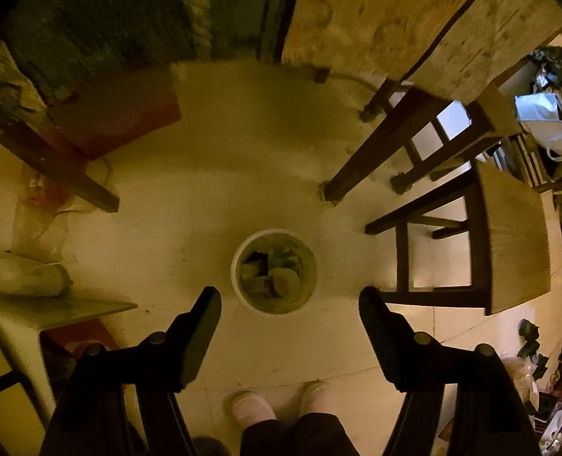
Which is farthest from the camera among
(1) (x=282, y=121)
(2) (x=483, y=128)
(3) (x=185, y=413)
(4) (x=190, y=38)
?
(1) (x=282, y=121)

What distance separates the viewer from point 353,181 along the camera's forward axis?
536mm

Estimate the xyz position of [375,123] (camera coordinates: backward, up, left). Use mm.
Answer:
(-759, 382, -340)

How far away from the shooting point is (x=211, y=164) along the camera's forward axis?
0.616 m

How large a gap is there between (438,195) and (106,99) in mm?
745

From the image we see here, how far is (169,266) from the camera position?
54.5 centimetres

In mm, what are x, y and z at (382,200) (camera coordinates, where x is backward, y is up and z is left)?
(-697, 87, -316)

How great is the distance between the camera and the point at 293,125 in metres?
0.687

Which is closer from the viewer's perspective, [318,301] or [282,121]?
[318,301]

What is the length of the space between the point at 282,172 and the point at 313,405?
24.80 inches

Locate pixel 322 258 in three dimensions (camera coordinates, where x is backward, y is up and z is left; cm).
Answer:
(-62.5, -8.0, -10.9)

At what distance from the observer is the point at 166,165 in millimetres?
591

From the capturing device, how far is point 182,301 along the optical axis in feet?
1.753

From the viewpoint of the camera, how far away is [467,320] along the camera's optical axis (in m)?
0.690

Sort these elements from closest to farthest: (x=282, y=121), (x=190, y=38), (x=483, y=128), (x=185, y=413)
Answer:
(x=190, y=38), (x=483, y=128), (x=185, y=413), (x=282, y=121)

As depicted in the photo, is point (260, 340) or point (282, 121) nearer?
point (260, 340)

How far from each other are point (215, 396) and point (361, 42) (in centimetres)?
73.4

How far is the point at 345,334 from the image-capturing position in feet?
1.961

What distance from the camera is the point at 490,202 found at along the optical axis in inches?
10.02

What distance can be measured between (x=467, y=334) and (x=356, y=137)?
0.900 m

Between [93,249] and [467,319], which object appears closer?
[93,249]

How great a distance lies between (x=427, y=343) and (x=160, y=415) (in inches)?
3.65

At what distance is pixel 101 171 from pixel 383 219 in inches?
31.64
